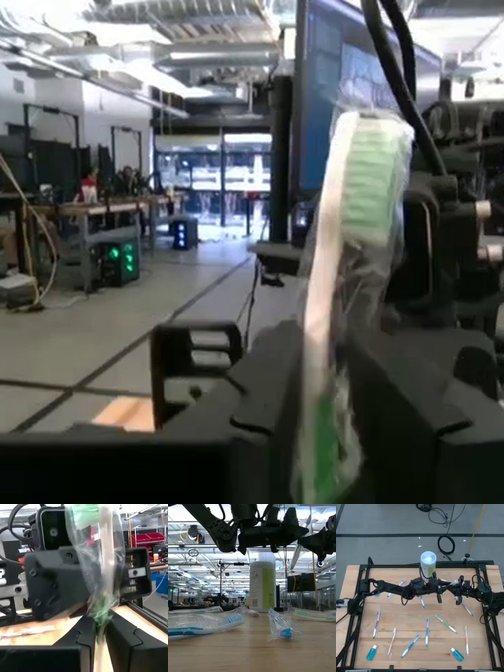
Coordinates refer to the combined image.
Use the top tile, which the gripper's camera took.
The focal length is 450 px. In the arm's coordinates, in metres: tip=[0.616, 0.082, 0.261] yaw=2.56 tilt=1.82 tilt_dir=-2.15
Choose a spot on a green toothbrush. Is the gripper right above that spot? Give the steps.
Green toothbrush: pixel (347, 209)
Spot straight below the gripper: (319, 335)
Gap right in the image ~ 0.007 m
Gap up in the image ~ 0.002 m
Image right, in the arm's axes = (cos(yaw), sin(yaw)) = (cos(2.56), sin(2.56)) = (-0.836, 0.549)
Image up, in the arm's axes = (-sin(yaw), cos(yaw)) = (-0.549, -0.836)
Move = gap right * image right + gap up * image up = 0.007 * (-0.836, 0.549) + 0.002 * (-0.549, -0.836) = (-0.007, 0.002) m
New position = tip + move = (0.616, 0.082) + (-0.007, 0.002) = (0.609, 0.084) m
Distance to move = sqrt((-0.007)**2 + 0.002**2) = 0.007 m
Lined up (within 0.02 m)? 0.007 < 0.02, so yes
